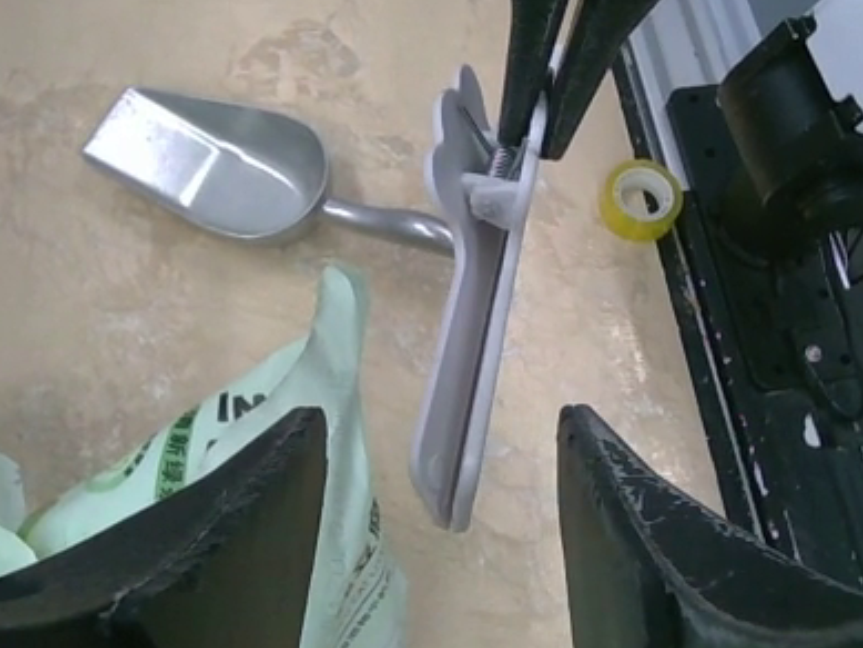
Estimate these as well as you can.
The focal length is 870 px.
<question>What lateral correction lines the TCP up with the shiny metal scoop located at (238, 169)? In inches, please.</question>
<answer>5.4 inches to the left</answer>
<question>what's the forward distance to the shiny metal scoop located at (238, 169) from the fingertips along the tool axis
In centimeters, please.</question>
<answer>31.0 centimeters</answer>
